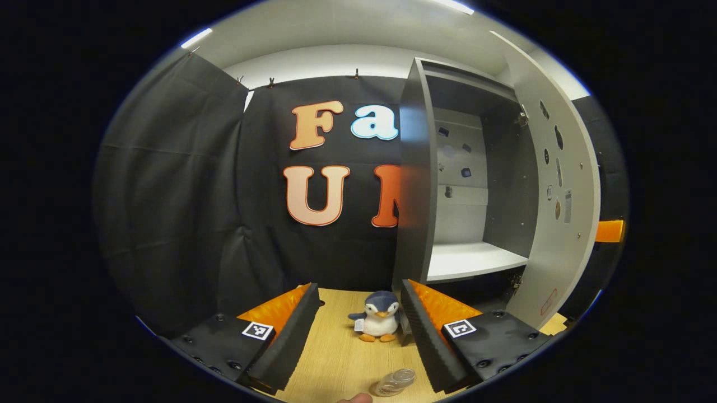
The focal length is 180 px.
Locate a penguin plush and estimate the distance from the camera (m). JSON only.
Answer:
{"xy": [380, 322], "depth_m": 0.424}

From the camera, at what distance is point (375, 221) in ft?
2.53

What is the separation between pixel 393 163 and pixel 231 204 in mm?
821

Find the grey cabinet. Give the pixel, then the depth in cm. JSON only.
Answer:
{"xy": [417, 184], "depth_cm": 41.4}

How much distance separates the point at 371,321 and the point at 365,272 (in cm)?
36.7

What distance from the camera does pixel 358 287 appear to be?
80.7 centimetres

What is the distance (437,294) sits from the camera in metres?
0.11

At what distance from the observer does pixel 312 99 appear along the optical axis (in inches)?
32.53

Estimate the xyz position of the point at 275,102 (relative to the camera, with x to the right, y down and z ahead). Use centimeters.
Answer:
(-48.8, -68.5, 82.4)

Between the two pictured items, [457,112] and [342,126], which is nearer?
[457,112]

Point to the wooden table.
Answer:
(336, 358)

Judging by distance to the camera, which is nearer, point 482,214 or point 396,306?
point 396,306

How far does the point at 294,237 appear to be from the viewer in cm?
82.4

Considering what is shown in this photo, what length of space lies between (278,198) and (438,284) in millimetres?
847

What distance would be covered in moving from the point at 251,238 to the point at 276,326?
0.88 meters

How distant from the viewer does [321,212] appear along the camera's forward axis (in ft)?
2.62

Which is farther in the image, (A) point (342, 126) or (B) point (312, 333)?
(A) point (342, 126)

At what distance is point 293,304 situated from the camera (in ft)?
0.35

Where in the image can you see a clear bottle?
[395, 382]

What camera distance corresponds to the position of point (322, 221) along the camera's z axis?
2.624 feet

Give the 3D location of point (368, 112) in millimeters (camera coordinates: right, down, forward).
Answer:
(57, -541, 816)
